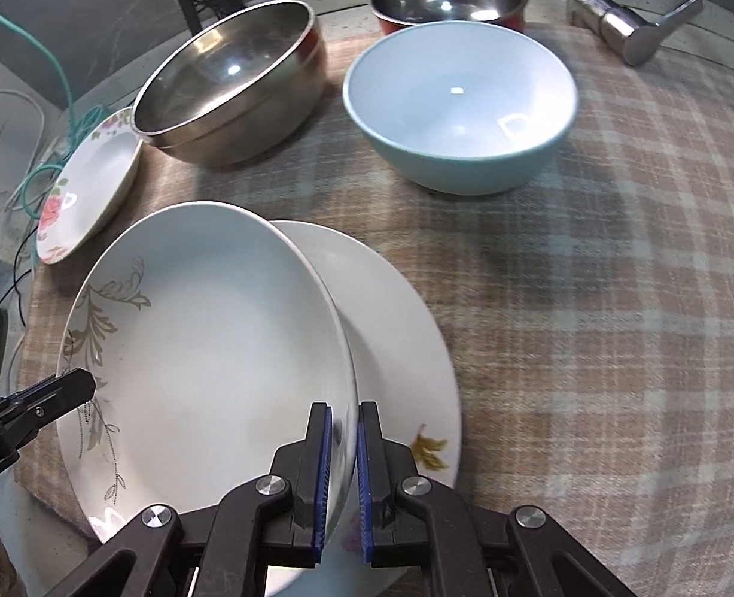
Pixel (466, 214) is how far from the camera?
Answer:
about 187 mm
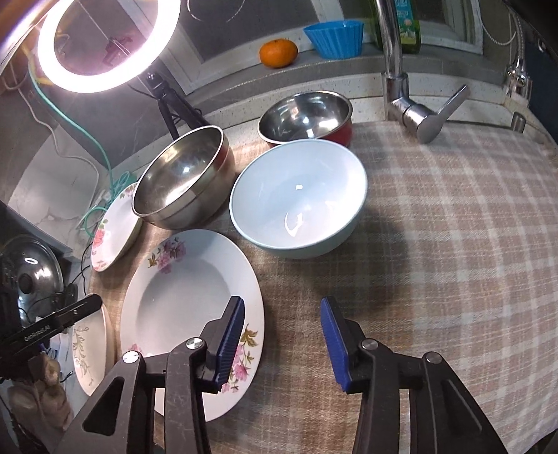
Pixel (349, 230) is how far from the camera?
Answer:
about 147 mm
